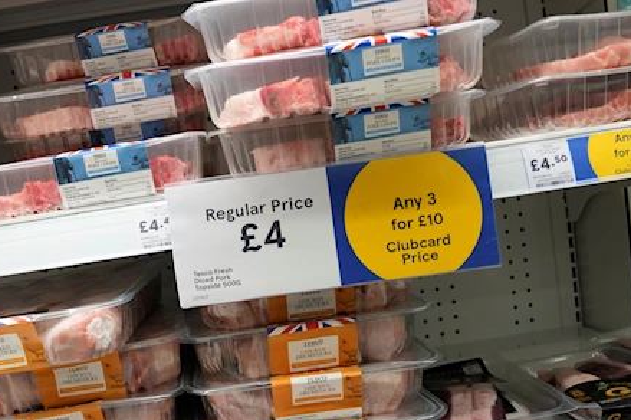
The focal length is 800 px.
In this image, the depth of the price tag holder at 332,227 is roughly 50.8 centimeters.
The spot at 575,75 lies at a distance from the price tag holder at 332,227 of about 20.6 centimeters.
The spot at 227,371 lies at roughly 59.3 centimeters from the camera.
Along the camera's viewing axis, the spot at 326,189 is 50.7 centimeters out.
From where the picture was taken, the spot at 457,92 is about 52.9 centimeters away.
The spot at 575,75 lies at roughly 55.1 centimeters from the camera.
